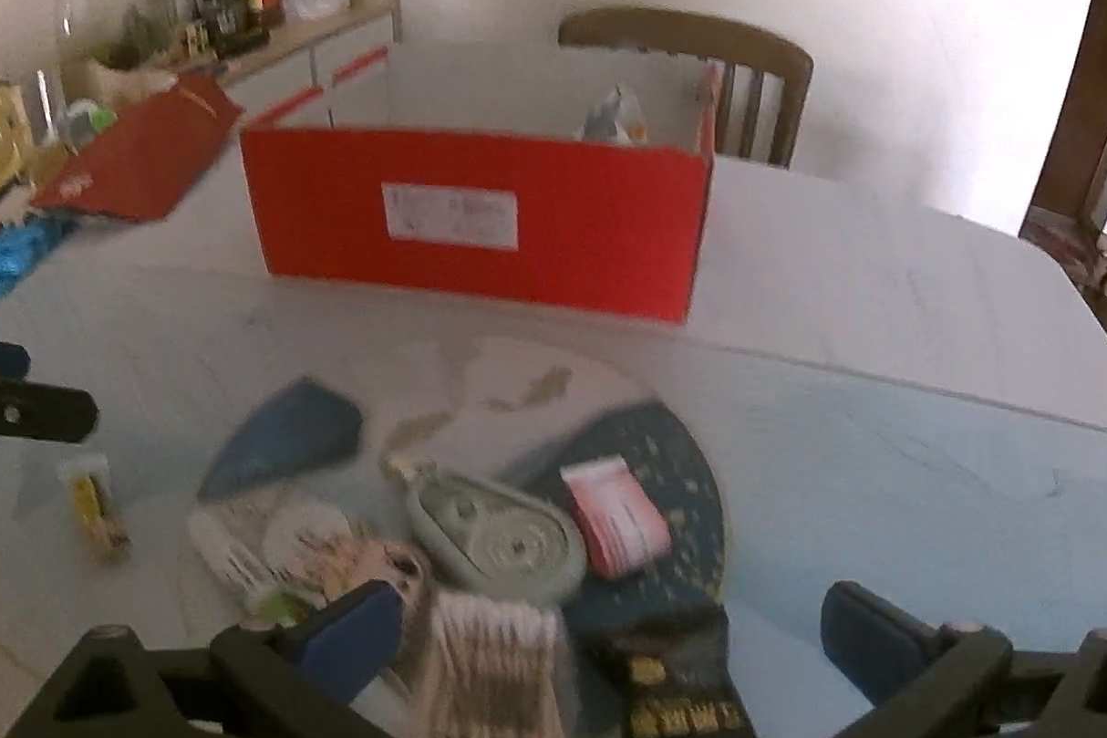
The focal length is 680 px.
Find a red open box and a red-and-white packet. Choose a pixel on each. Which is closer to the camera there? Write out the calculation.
Red open box: at (483, 217), depth: about 35.3 cm
Red-and-white packet: at (620, 514), depth: about 25.8 cm
Comparison: 25.8 < 35.3
Closer to the camera: red-and-white packet
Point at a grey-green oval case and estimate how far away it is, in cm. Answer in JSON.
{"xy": [501, 541], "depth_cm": 25.6}
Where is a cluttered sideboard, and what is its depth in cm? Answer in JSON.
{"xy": [264, 16], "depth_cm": 94.0}
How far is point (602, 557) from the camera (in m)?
0.25
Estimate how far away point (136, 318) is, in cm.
37.0
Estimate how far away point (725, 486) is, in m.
0.30
